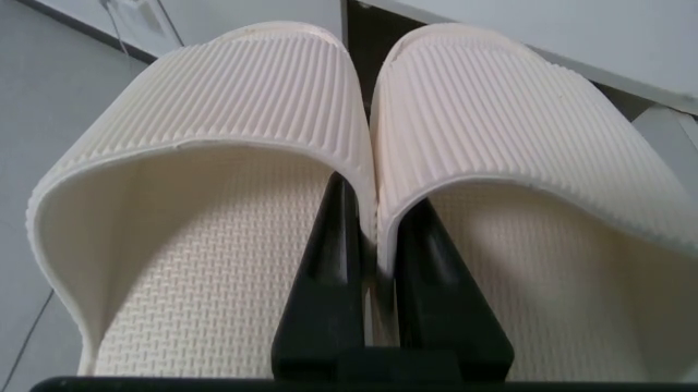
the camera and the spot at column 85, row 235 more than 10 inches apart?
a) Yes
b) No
b)
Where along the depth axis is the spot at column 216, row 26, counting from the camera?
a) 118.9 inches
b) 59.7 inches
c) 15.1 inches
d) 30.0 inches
d)
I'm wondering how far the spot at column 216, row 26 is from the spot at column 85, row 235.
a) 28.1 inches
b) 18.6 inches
a)
